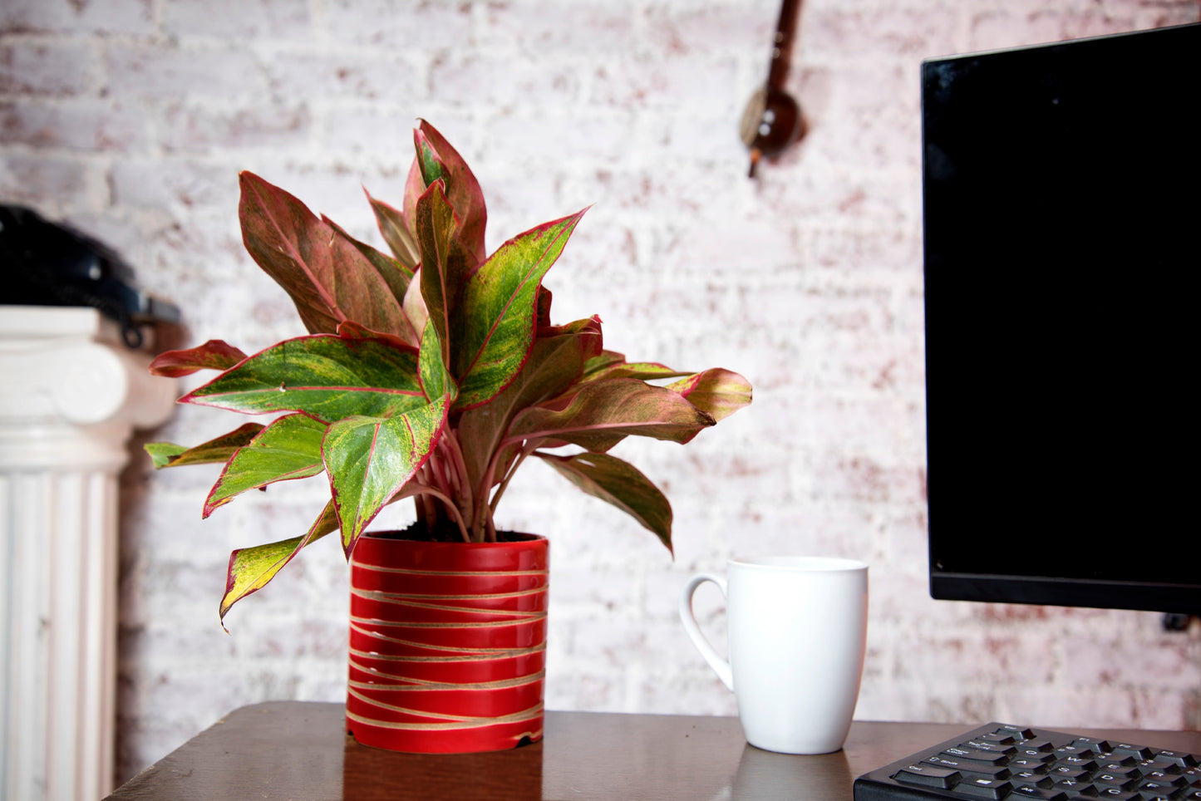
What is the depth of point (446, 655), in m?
0.56
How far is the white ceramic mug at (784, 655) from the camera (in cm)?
57.7
